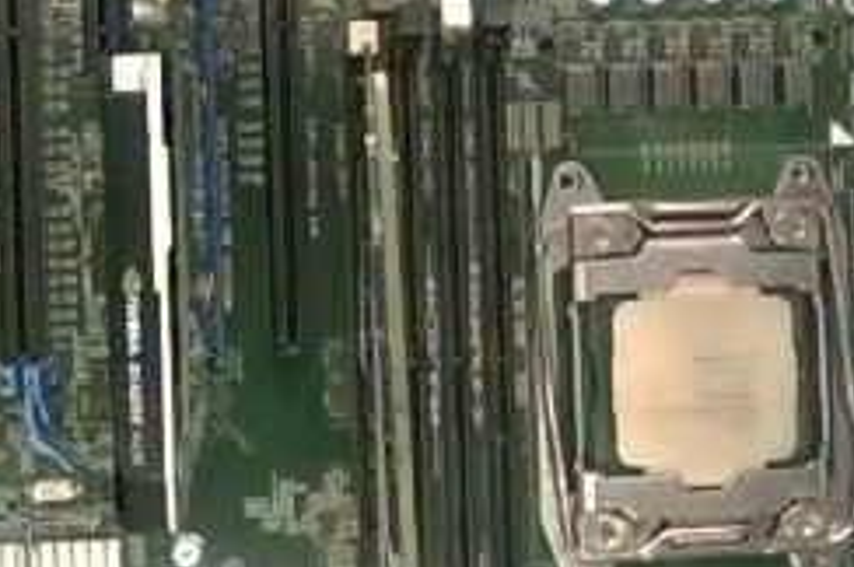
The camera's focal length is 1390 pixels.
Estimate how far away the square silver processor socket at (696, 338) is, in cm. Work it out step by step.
Actual size ~ 8.3 cm
Endpoints: (688, 204), (709, 557)
Size in the image = sqrt((709 - 688)**2 + (557 - 204)**2) = 354 px
Depth = focal length * actual size / size in the image = 1390 * 8.3 / 354 = 32.6 cm
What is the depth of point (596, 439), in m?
0.325
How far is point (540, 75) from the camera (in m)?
0.330
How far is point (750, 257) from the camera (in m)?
0.324
